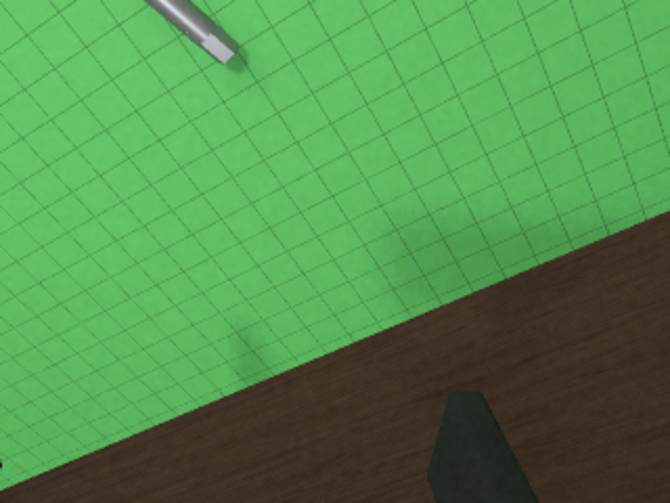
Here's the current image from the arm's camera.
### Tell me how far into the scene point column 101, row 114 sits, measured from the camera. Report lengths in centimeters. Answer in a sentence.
The z-distance from the camera to point column 101, row 114 is 21.7 cm.

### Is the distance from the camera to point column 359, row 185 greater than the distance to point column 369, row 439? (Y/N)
N.

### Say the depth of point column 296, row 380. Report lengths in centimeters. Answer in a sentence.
The z-distance from the camera to point column 296, row 380 is 137.2 cm.

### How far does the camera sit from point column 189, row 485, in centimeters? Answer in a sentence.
Point column 189, row 485 has a depth from the camera of 155.5 cm.

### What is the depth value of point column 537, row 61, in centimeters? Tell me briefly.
Point column 537, row 61 is at a depth of 22.9 cm.

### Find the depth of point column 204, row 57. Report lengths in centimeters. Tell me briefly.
The camera depth at point column 204, row 57 is 21.1 cm.

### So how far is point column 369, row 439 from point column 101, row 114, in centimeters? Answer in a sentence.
Point column 101, row 114 lies at a distance from point column 369, row 439 of about 137.8 cm.

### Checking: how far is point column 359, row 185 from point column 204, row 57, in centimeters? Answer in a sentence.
A string stretched from point column 359, row 185 to point column 204, row 57 would measure 7.3 cm.

